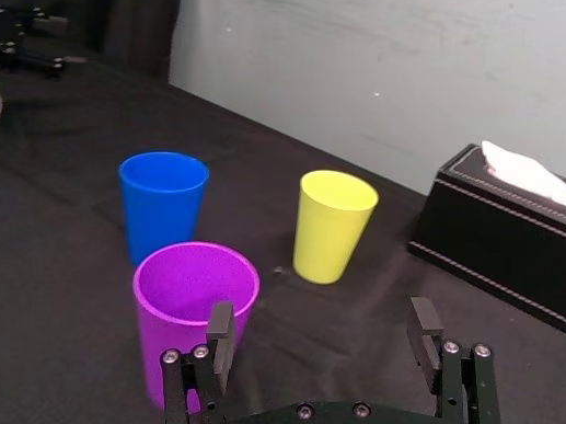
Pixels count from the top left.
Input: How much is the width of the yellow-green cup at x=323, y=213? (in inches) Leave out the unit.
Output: 2.1
